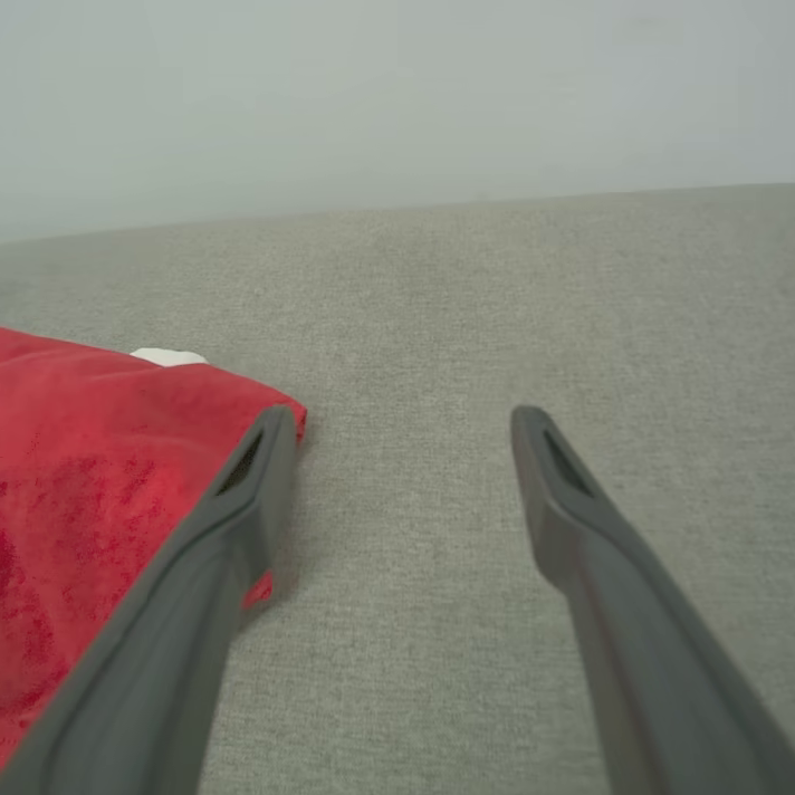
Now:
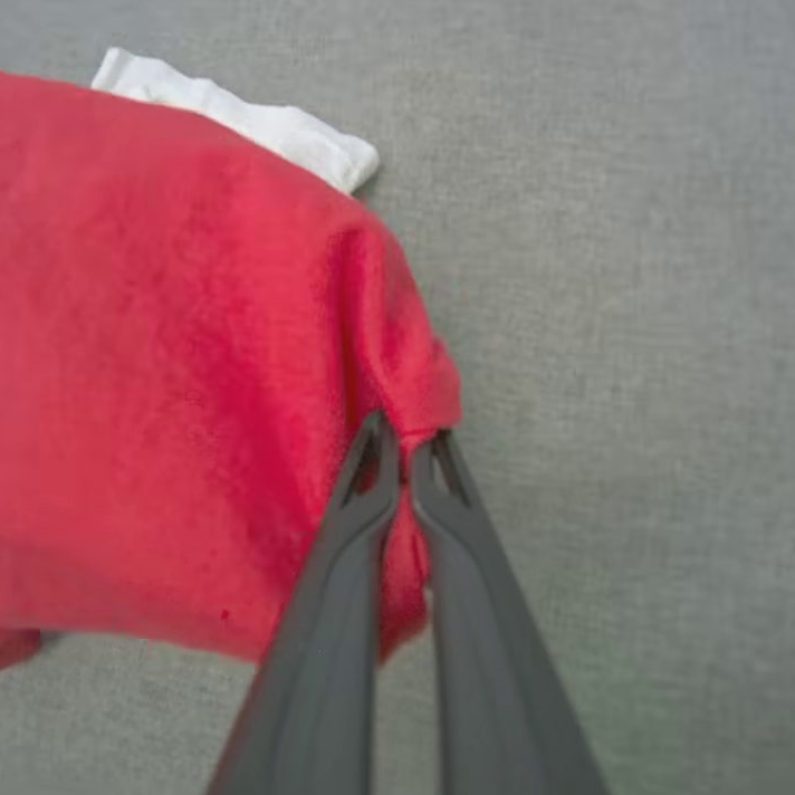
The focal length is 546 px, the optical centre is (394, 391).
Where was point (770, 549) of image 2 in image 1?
hidden
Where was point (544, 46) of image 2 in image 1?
[426, 300]
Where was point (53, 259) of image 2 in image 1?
[95, 461]
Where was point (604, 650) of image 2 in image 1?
[527, 729]
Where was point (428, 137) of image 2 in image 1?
[351, 366]
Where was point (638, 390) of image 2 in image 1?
[519, 517]
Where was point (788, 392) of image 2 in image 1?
[629, 503]
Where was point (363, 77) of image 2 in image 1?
[304, 333]
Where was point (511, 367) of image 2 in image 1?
[425, 514]
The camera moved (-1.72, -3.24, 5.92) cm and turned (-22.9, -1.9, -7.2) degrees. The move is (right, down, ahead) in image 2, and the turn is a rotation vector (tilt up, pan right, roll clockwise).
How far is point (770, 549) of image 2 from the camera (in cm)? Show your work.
Match in image 1: hidden, so can't triangulate
Depth ≈ 15.2 cm
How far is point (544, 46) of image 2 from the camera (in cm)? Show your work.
Match in image 1: (426, 300)
Lens distortion: small
Corrected for the turn = (426, 300) rotated by (22.9, 1.9, 7.2) degrees = (480, 52)
Disparity in x = 480 − 544 = -64 px
Pixels from centre = 480 − 394 = 86 px
Depth = (focal length × move right − pixels from centre × move ahead) ÷ disparity = (546 × (-1.72) − 86 × 5.92) ÷ (-64) = (-939.12 − 509.12) ÷ (-64) = -1448.24 ÷ (-64) = 22.6 cm
